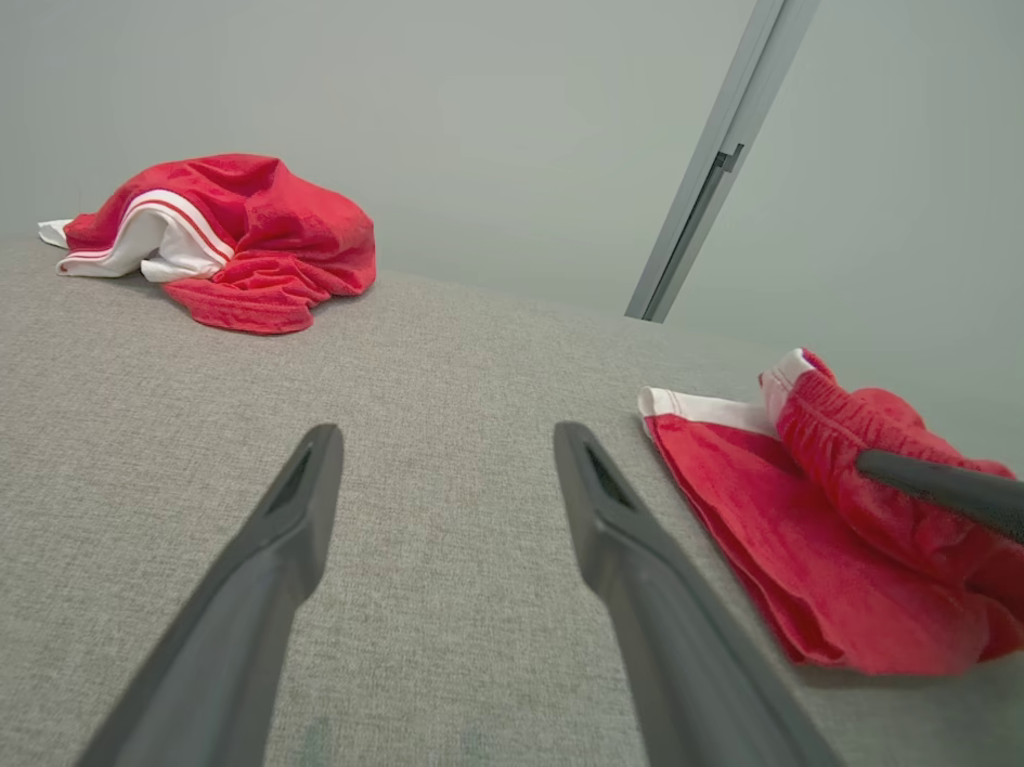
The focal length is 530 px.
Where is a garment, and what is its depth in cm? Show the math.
Location: (231, 232)
Opposite edges: (78, 217), (374, 262)
Size in the image = sqrt((374 - 78)^2 + (262 - 217)^2) = 299 px
True size: about 20.2 cm
Depth = focal length * true size / size in the image = 530 * 20.2 / 299 = 35.8 cm
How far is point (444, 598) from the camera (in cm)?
19.8
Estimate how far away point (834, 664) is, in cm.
19.4
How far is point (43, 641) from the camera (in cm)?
16.2
